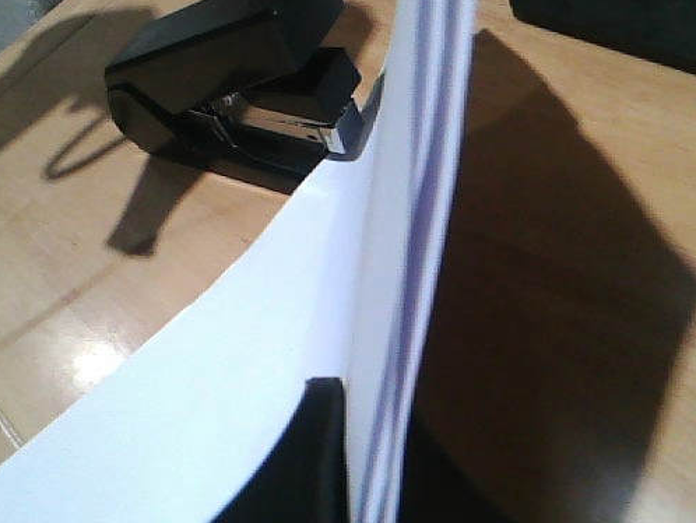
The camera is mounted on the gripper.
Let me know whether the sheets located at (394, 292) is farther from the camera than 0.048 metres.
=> yes
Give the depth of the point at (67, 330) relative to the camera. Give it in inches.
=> 11.0 inches
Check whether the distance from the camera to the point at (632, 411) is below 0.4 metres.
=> yes
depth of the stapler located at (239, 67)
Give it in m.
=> 0.222 metres
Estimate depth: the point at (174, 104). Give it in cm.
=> 26.6 centimetres
